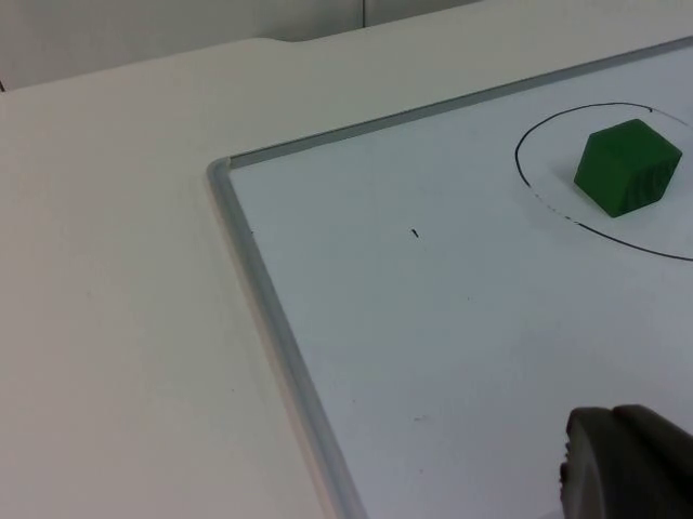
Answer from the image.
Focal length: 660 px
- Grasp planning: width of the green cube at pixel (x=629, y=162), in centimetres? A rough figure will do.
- Approximately 8 cm.
